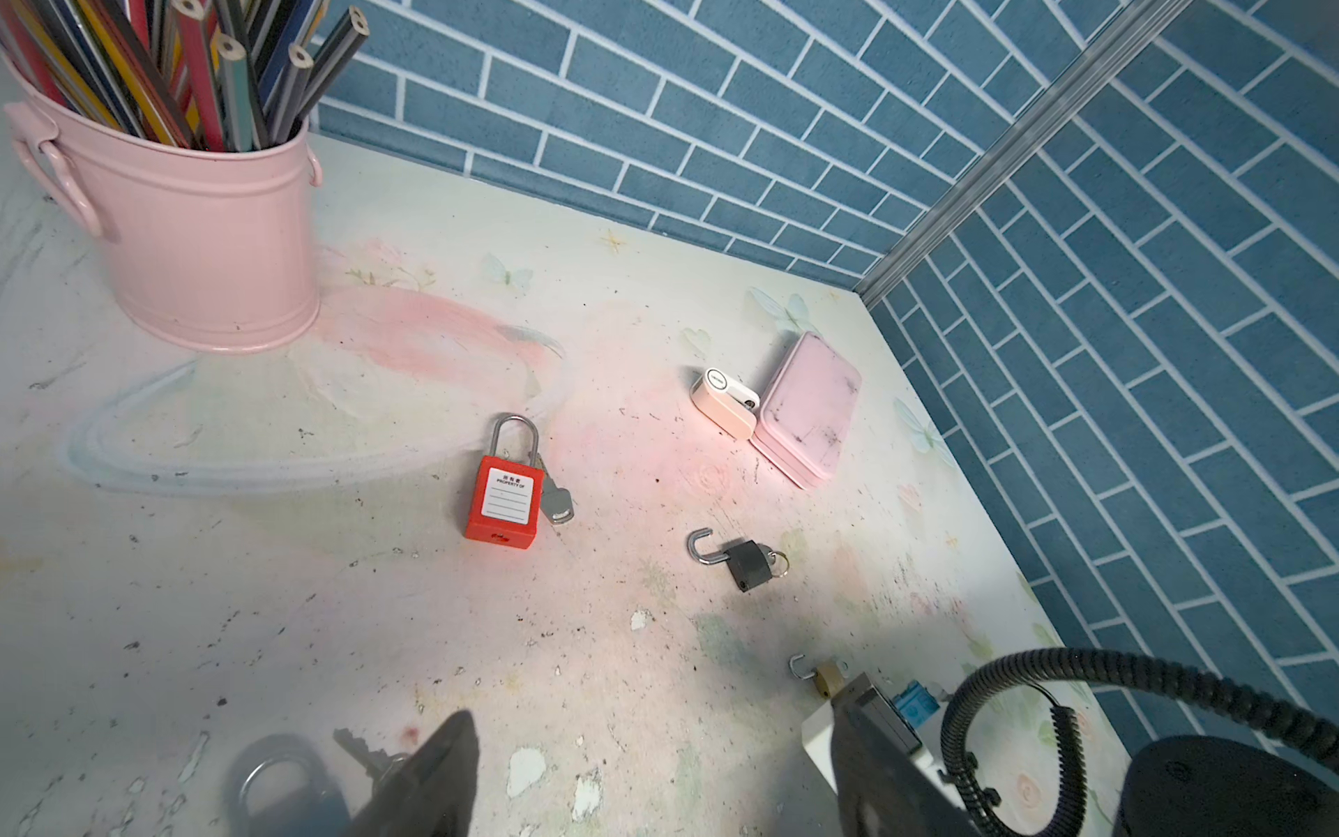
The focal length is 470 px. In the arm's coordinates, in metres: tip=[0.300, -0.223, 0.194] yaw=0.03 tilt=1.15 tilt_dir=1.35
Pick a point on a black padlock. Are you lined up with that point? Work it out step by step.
Black padlock: at (750, 565)
Spot straight below the gripper: (461, 786)
Error right in the image ≈ 0.180 m
Error up in the image ≈ 0.134 m
Image right, in the arm's axes = (cos(yaw), sin(yaw)) = (cos(0.03), sin(0.03)) = (1.000, 0.030)
Image up, in the arm's axes = (-sin(yaw), cos(yaw)) = (-0.030, 1.000)
Move = error right × image right + error up × image up = 0.180 × (1.000, 0.030) + 0.134 × (-0.030, 1.000) = (0.176, 0.139) m
Target = tip + move = (0.300, -0.223) + (0.176, 0.139) = (0.476, -0.084) m
Distance to move = √(0.176² + 0.139²) = 0.224 m
Lined up (within 0.02 m)? 0.224 ≥ 0.02, so no
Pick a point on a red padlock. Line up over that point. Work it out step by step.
Red padlock: at (503, 499)
Spot straight below the gripper: (461, 786)
Error right in the image ≈ -0.010 m, ignoring height (the point only appears right of the landing spot because of the viewpoint)
Error up in the image ≈ 0.134 m
Image right, in the arm's axes = (cos(yaw), sin(yaw)) = (cos(0.03), sin(0.03)) = (1.000, 0.030)
Image up, in the arm's axes = (-sin(yaw), cos(yaw)) = (-0.030, 1.000)
Move = error right × image right + error up × image up = -0.010 × (1.000, 0.030) + 0.134 × (-0.030, 1.000) = (-0.014, 0.134) m
Target = tip + move = (0.300, -0.223) + (-0.014, 0.134) = (0.286, -0.089) m
Distance to move = √((-0.014)² + 0.134²) = 0.135 m
Lined up to begin with (within 0.02 m)? 0.135 ≥ 0.02, so no
